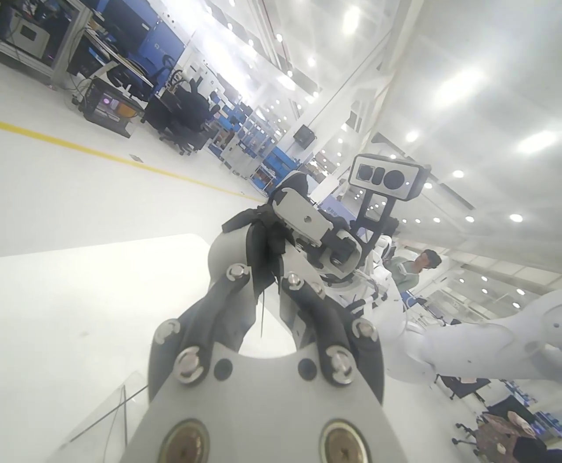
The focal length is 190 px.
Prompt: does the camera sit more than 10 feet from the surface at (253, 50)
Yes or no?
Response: Yes

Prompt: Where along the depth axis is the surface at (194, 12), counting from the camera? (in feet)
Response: About 21.8 feet

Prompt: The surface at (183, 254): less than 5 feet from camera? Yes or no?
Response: Yes

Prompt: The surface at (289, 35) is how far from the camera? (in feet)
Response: About 27.6 feet

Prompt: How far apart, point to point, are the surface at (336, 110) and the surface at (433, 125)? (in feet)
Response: About 12.5 feet

